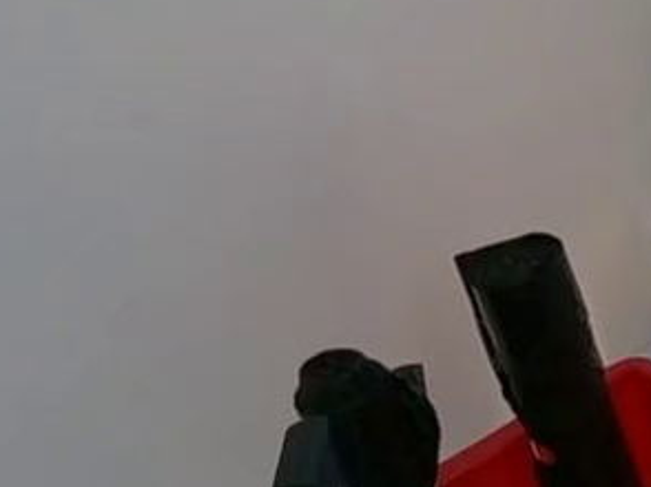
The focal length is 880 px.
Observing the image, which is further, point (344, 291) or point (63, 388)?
point (344, 291)

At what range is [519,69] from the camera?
49.6cm

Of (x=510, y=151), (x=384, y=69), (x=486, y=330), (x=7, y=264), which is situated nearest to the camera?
(x=486, y=330)

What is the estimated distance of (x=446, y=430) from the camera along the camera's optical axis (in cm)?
53.5

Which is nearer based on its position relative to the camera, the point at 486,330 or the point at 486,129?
the point at 486,330

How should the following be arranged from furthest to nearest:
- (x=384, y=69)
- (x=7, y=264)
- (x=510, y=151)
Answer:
(x=510, y=151), (x=384, y=69), (x=7, y=264)

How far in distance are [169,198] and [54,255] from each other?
0.06 m

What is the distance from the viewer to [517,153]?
50.8 centimetres

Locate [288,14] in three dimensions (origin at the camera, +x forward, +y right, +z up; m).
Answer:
(0.450, -0.019, 0.118)

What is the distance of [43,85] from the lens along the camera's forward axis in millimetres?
424

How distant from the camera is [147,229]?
454 mm

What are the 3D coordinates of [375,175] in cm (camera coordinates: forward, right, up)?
(48.4, 2.8, 3.8)

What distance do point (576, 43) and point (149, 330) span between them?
0.952ft

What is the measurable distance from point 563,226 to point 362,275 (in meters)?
0.13

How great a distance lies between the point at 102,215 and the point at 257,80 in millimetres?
100

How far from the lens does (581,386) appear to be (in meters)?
0.38

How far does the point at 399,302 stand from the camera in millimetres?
507

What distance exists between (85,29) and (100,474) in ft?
0.72

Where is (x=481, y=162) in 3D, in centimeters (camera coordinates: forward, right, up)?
(50.3, 9.1, 4.7)

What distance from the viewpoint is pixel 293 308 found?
487 mm

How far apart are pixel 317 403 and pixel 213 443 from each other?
6.08 inches

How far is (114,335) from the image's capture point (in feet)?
1.51
